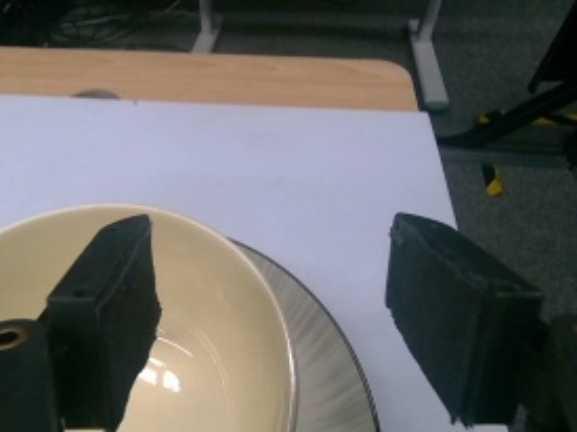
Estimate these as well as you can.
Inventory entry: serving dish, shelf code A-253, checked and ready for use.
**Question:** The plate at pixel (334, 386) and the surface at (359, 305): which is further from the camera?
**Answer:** the surface at (359, 305)

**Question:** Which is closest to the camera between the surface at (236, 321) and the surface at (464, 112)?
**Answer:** the surface at (236, 321)

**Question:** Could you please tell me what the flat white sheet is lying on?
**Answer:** It is lying on a light wood-coloured tabletop.

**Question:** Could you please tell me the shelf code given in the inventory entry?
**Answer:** A-253

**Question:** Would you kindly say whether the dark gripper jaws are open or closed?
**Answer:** They are open.

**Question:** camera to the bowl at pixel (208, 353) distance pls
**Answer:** approximately 6.8 inches

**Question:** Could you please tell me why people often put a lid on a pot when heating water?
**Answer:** A lid keeps the heat in, so the water boils sooner.

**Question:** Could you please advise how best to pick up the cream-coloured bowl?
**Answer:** Please grip it gently but firmly by the rim and keep it level as you lift.

